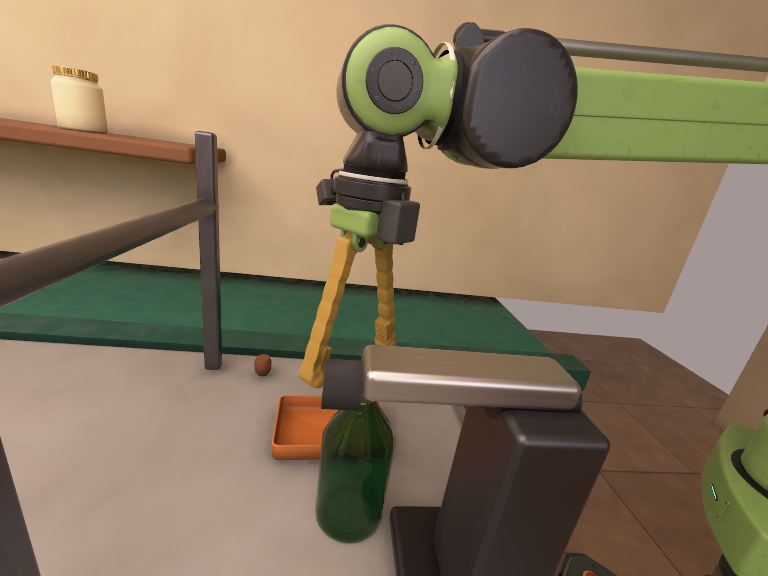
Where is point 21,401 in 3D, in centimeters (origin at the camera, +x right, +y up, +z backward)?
(-59.1, -18.5, -58.2)

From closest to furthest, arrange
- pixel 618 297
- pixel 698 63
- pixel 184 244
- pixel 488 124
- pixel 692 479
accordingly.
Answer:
1. pixel 488 124
2. pixel 698 63
3. pixel 184 244
4. pixel 618 297
5. pixel 692 479

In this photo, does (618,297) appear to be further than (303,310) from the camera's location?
Yes

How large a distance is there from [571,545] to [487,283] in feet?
3.49

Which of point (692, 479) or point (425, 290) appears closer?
point (425, 290)

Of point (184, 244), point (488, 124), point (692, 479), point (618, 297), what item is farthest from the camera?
point (692, 479)

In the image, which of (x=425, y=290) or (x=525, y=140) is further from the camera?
(x=425, y=290)

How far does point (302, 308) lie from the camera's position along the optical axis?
1133 millimetres

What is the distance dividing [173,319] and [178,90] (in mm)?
680

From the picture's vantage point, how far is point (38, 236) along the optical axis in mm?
1164

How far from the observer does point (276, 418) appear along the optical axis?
1.906 ft

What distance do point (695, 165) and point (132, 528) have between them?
5.954 ft

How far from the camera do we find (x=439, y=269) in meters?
1.33

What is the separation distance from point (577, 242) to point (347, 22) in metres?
1.08

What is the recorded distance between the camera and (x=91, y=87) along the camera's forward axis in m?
0.88

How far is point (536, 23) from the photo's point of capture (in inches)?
42.68

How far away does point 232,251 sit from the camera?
1240 mm

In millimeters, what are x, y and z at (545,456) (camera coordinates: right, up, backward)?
(121, -126, -268)

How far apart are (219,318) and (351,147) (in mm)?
519

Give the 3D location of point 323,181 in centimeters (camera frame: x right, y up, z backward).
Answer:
(-6.2, 11.0, -36.7)

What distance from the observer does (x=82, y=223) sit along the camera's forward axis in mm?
1162

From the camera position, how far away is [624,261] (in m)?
1.40

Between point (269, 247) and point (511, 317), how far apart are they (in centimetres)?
90.2
